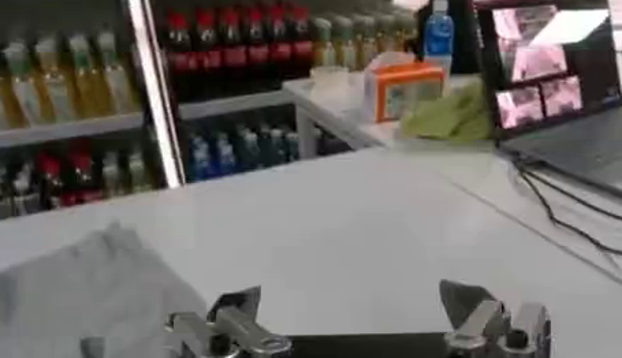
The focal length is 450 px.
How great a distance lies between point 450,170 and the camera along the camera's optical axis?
645 mm

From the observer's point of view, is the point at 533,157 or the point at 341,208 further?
the point at 533,157

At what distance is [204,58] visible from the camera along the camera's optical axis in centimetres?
133.9

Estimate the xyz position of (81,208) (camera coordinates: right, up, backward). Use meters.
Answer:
(-0.295, -0.039, -0.603)

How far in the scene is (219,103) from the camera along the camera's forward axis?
1352mm

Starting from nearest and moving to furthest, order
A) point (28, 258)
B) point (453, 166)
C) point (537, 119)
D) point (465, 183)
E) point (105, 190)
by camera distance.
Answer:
point (28, 258) < point (465, 183) < point (453, 166) < point (537, 119) < point (105, 190)

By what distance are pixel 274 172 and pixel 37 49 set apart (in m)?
0.894

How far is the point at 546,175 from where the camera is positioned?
1.989 ft

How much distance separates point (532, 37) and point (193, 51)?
3.056ft

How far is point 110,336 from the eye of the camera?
0.376 metres

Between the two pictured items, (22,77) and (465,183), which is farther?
(22,77)

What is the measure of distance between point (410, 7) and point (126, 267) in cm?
162.0

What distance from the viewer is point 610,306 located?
358mm

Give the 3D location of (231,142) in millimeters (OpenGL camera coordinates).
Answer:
(-256, 117, -1513)

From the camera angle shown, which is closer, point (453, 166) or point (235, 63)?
point (453, 166)

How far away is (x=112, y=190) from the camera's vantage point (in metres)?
1.346

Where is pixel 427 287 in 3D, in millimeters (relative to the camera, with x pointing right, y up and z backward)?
(106, -99, -402)

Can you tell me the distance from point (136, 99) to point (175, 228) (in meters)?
0.881

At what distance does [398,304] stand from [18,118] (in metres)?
1.210

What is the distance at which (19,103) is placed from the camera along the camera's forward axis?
4.017ft

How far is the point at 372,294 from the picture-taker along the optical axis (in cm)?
40.0

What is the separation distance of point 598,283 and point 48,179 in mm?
1333

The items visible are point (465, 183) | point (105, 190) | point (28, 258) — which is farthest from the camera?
point (105, 190)
